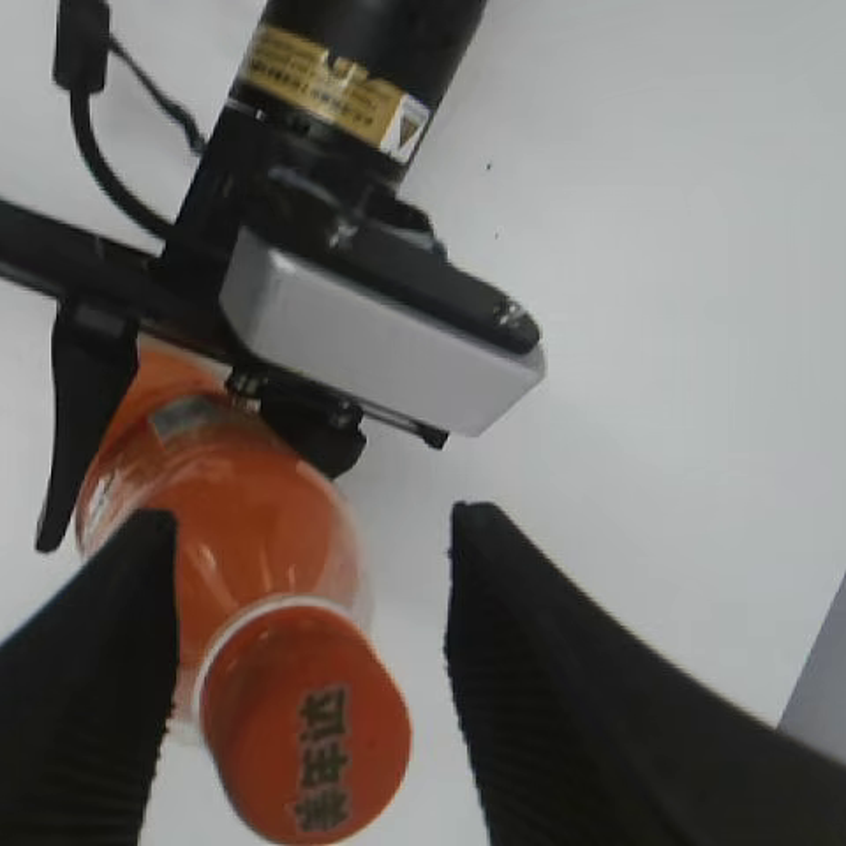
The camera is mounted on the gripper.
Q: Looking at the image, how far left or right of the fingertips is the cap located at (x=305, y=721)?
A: left 0.2 centimeters
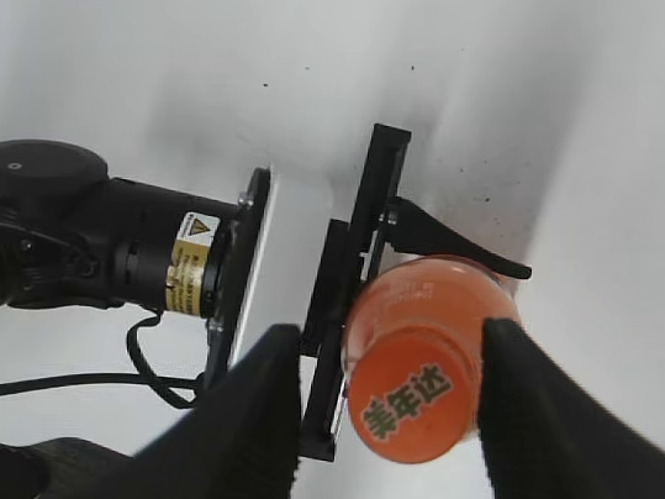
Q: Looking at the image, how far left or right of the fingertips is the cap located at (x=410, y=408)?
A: right 0.4 centimeters
